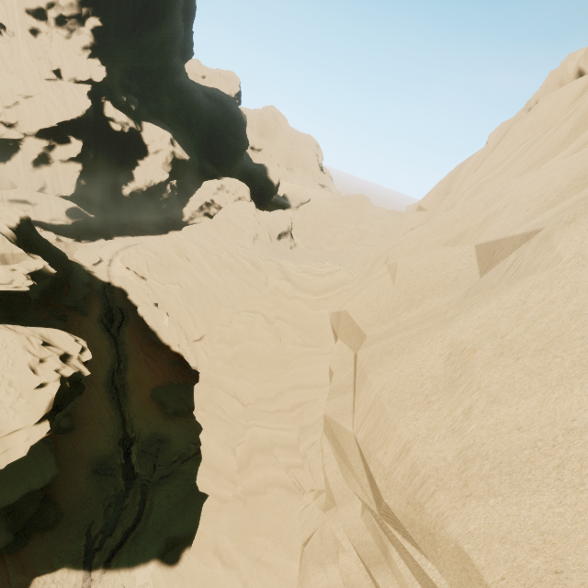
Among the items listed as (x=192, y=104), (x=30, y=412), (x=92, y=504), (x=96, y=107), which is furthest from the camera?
(x=192, y=104)

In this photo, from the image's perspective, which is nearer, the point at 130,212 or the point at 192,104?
the point at 130,212

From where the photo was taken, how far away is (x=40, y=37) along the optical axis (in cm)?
4459

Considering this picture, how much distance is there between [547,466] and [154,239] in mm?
51249

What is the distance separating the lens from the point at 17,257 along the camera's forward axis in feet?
65.2

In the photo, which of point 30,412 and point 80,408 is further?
point 80,408

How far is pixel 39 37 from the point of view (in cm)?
4462

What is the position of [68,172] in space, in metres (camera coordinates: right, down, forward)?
(-34.33, -18.53, 44.75)

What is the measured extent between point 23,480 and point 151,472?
10328mm

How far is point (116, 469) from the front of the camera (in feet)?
89.9

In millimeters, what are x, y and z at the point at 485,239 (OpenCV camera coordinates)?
(1813, -518, 2783)

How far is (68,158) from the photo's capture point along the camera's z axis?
4434 centimetres

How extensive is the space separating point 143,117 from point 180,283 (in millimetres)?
39552

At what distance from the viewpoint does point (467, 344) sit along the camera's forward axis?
185 centimetres

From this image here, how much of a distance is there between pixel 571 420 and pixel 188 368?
38958 millimetres

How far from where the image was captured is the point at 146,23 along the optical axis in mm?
48750

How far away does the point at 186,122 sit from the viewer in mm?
66500

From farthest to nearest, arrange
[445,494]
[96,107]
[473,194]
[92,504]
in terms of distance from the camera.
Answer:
[96,107] → [92,504] → [473,194] → [445,494]

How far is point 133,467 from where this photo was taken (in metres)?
28.0

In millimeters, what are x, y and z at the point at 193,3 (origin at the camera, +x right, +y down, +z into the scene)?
(-21451, -62002, 62688)

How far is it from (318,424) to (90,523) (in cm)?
2755

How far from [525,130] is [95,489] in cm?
3593
